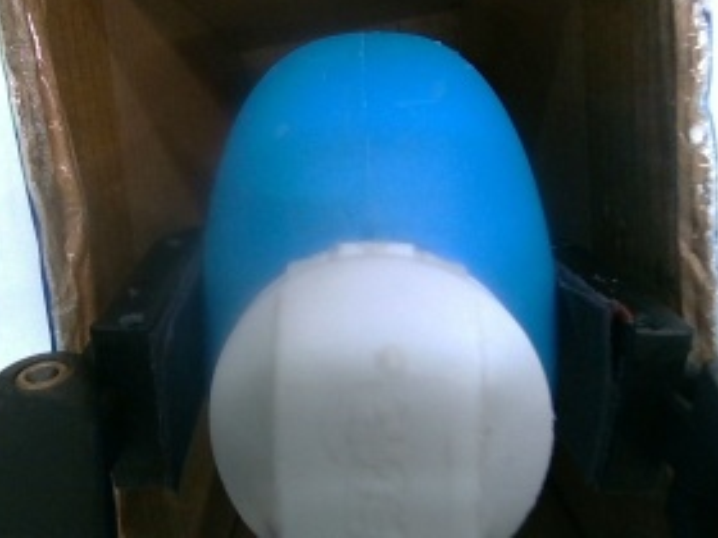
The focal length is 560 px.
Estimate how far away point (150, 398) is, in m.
0.069
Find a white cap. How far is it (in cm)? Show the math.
Position in the image: (380, 406)
Endpoints: (214, 390), (547, 390)
Span in the image = 547 - 214 = 333 px
Real span ~ 3.7 cm
Distance from the camera = focal length * real span / span in the image = 560 * 3.7 / 333 = 6.2 cm
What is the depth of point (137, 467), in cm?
7.2
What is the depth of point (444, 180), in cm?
7.6
